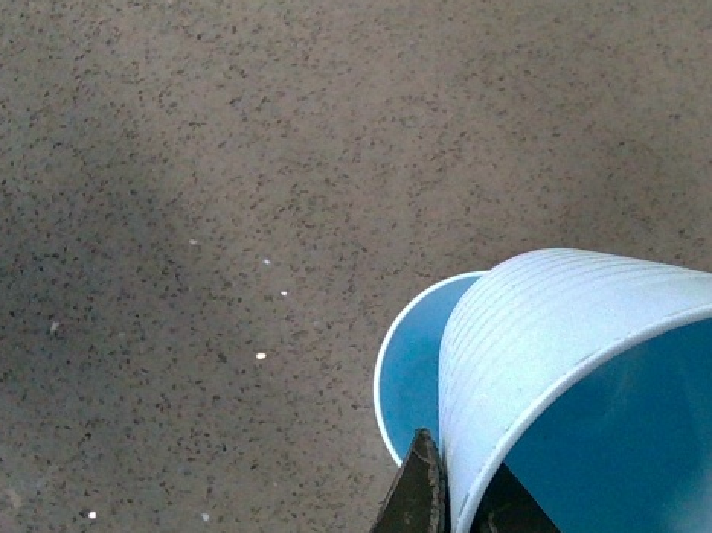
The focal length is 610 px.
- Between pixel [189, 168] and pixel [459, 26], how far is it? Answer in centimeters. A rough figure will do. Say it as you would aloud.
- Sixteen centimetres.
- Would pixel [314, 421] be more than 20 centimetres from the camera in this shot? Reply YES or NO.
- YES.
- Checking: how far is pixel [189, 168] from my camera right now? Answer in centimeters. A rough figure will do. Say it as you would aloud.
- Twenty-nine centimetres.
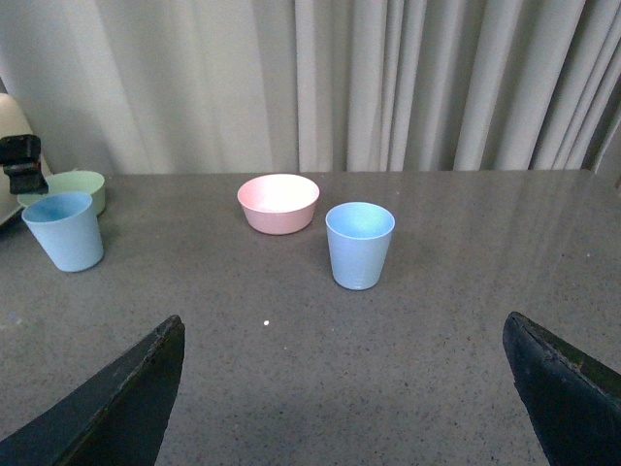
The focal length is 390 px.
- Between pixel [304, 100] and pixel [306, 124], how far is it? Answer in centimeters. A rough figure will do. Say it as you would aloud.
- Four centimetres.
- Would pixel [132, 182] be more than 90 centimetres from the camera in this shot? Reply YES or NO.
- NO.
- Checking: how far is pixel [249, 249] from my camera right now? Answer in centimeters. A rough figure will do. Say it as you would aloud.
- Fifty-three centimetres.
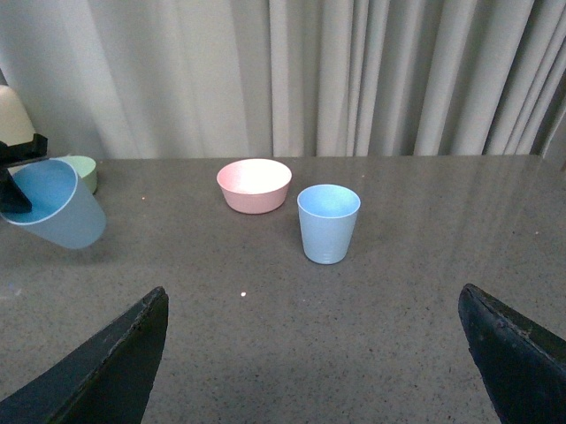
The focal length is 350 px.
- Between pixel [49, 124] and pixel [429, 114], how far is it? Answer in centimeters. A rough figure will do. Say it as you would aloud.
- Seventy-seven centimetres.
- Would pixel [414, 23] be more than 100 centimetres from the camera in this shot? Reply YES or NO.
- NO.
- Checking: how far is pixel [530, 329] from my camera right now? Answer in centimeters. A rough figure will do. Say it as you would aloud.
- Eight centimetres.
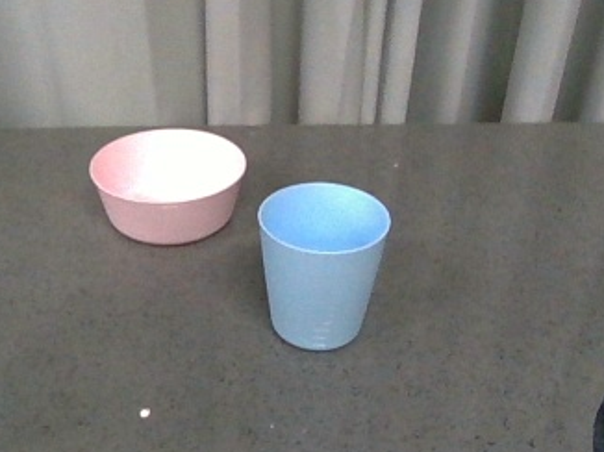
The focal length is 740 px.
- Between pixel [102, 445] and pixel [532, 247], how far is it? Answer in centimeters. A rough figure will do. Say it as you would aloud.
- Thirty-five centimetres.
- Would pixel [391, 106] be more than 150 centimetres from the camera in this shot? Reply YES or NO.
- NO.
- Checking: how far is pixel [532, 247] from my camera right now? Answer in centimeters. A rough figure will do. Say it as you would aloud.
- Fifty-eight centimetres.
